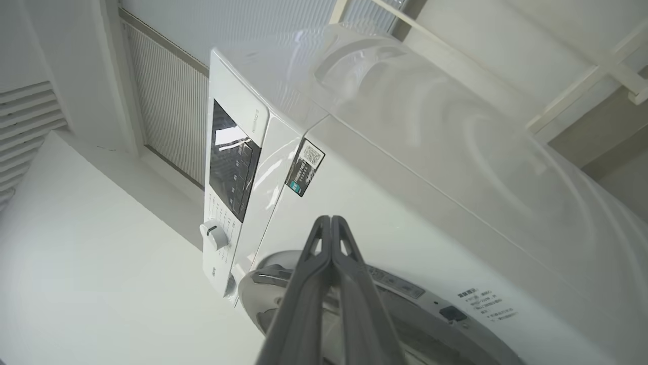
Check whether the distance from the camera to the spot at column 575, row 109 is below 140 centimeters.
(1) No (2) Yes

(2) Yes

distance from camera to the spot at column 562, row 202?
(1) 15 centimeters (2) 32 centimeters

(2) 32 centimeters

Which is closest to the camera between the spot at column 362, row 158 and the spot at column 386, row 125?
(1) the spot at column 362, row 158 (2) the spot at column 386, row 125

(1) the spot at column 362, row 158

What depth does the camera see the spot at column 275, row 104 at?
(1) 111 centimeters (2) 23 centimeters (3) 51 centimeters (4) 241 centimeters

(2) 23 centimeters

